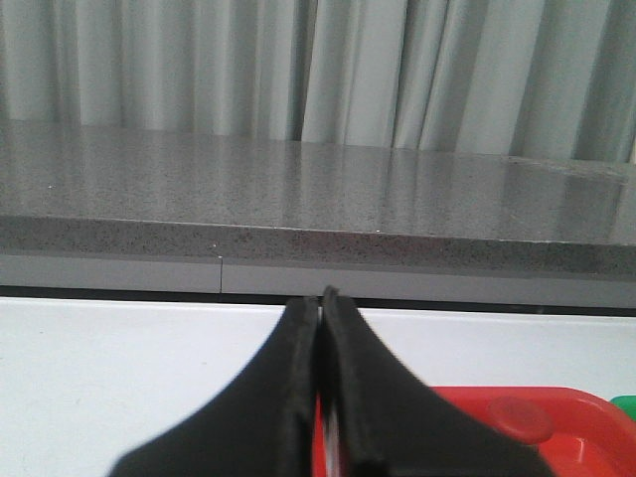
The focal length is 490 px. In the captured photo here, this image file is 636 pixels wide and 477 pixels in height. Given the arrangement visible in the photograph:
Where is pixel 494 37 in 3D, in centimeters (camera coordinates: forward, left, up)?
(105.3, -37.6, 38.4)

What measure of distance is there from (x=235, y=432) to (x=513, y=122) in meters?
1.149

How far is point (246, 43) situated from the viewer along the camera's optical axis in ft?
3.500

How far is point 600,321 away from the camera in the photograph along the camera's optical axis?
59.7 cm

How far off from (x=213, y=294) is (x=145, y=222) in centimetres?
11.4

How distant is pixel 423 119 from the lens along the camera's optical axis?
1.109m

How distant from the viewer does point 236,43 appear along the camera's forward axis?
104.8cm

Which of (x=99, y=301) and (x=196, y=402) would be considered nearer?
(x=196, y=402)

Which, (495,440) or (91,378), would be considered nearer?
(495,440)

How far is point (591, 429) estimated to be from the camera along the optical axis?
1.290 ft

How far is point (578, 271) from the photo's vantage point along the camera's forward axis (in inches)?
23.09

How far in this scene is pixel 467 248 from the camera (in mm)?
568

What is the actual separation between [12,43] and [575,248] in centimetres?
109.4

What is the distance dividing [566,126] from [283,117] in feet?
2.122

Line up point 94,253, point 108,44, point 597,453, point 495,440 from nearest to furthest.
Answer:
point 495,440 < point 597,453 < point 94,253 < point 108,44

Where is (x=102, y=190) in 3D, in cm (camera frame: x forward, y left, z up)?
(63.9, 28.2, 3.4)

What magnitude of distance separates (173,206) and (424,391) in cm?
55.9

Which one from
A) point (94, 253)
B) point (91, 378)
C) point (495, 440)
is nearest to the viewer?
point (495, 440)

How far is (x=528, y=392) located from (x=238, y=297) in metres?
0.325

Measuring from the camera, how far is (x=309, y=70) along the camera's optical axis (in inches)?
43.16

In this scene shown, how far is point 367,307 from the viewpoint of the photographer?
0.601 m

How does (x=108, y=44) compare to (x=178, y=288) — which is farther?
(x=108, y=44)

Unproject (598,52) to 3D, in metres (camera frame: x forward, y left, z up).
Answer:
(1.092, -0.622, 0.365)
